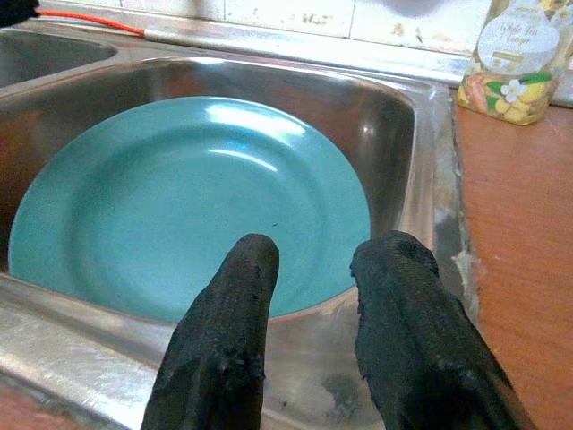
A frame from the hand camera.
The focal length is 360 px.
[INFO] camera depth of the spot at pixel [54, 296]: 0.138 metres
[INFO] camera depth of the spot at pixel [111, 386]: 0.105 metres
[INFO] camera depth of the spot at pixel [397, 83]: 0.396 metres
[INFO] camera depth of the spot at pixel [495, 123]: 0.338 metres
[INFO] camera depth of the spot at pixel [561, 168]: 0.264 metres
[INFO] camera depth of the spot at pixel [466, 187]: 0.231 metres
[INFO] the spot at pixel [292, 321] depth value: 0.127 metres
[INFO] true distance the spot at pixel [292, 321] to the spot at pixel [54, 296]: 0.092 metres
